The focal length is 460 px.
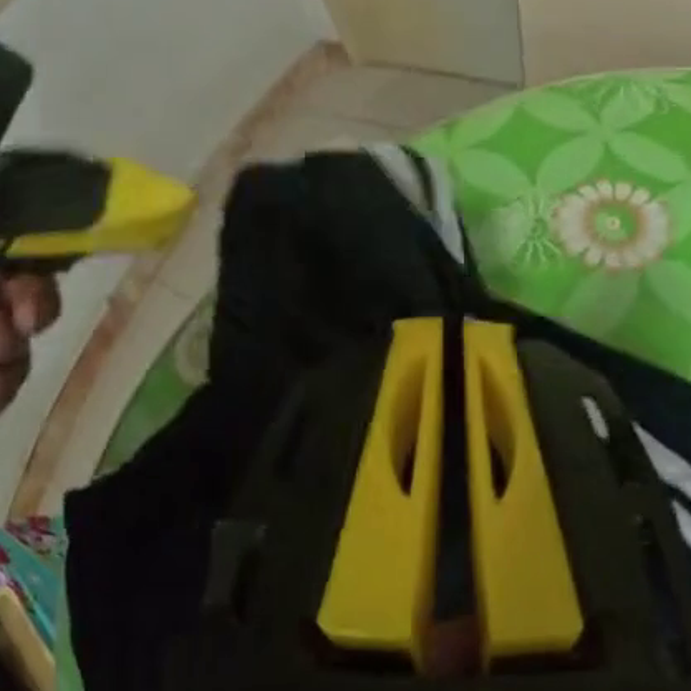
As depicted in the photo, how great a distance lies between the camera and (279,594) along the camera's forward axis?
66 mm

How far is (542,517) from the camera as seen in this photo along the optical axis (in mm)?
67

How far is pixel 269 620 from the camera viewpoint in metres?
0.063

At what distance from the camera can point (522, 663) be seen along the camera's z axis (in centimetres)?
5.2

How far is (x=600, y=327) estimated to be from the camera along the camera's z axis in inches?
7.66

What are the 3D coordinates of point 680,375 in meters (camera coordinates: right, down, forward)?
(0.149, 0.011, 0.170)

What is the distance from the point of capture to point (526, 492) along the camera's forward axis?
0.072m

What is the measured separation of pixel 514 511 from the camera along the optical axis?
0.070 m

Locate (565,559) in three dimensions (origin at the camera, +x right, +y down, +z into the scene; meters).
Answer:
(0.033, 0.033, 0.061)

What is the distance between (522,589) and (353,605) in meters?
0.026

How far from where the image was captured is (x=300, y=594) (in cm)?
6.5

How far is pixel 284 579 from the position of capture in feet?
0.224

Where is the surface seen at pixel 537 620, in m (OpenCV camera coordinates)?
(0.026, 0.039, 0.054)
